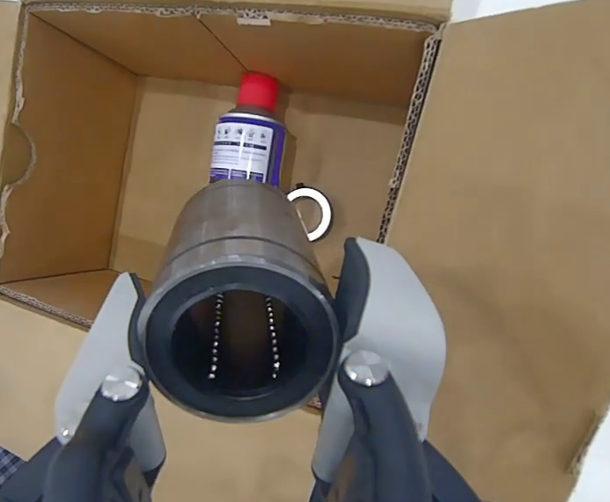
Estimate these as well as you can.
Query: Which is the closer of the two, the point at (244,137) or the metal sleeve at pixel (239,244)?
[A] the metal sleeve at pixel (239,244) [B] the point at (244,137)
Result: [A] the metal sleeve at pixel (239,244)
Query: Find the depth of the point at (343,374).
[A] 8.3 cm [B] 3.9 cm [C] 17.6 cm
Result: [A] 8.3 cm
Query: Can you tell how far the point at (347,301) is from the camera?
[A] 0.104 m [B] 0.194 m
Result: [A] 0.104 m
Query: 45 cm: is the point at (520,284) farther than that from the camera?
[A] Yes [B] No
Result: [B] No
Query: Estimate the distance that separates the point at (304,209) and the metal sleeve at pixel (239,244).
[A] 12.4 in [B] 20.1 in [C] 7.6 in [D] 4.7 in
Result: [A] 12.4 in
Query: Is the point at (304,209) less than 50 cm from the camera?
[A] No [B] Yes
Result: [B] Yes
